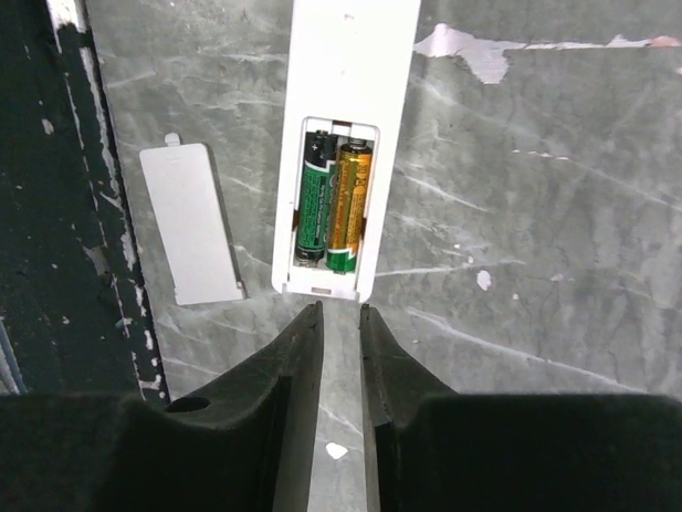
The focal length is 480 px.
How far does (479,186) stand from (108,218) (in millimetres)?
137

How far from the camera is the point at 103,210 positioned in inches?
7.06

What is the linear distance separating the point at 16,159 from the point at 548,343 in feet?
0.707

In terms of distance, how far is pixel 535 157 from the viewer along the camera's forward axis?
0.547 feet

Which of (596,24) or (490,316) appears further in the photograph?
(490,316)

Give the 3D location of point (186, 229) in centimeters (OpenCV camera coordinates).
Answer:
(-5.7, -1.0, 17.8)

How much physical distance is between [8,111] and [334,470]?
7.78 inches

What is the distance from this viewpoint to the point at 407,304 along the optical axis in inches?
7.54

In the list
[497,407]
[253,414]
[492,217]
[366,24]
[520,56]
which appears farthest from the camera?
[492,217]

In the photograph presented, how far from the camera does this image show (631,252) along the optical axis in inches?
7.07

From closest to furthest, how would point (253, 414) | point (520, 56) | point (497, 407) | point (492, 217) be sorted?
point (497, 407), point (253, 414), point (520, 56), point (492, 217)

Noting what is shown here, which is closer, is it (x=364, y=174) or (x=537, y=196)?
(x=364, y=174)

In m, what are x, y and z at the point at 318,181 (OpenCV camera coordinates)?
(-0.007, -0.024, 0.153)

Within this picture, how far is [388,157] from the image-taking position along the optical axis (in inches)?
5.84

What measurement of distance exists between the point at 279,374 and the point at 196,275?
10.5 centimetres

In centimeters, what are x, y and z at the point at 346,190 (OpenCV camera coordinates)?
(0.2, -2.1, 15.4)

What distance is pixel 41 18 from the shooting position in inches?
6.09

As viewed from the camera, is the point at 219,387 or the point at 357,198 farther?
the point at 357,198

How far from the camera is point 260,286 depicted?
0.626 ft

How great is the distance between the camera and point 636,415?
3.2 centimetres

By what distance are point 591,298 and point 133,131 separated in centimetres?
18.4

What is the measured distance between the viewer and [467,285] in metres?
0.188

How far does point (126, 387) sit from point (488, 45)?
19.8cm
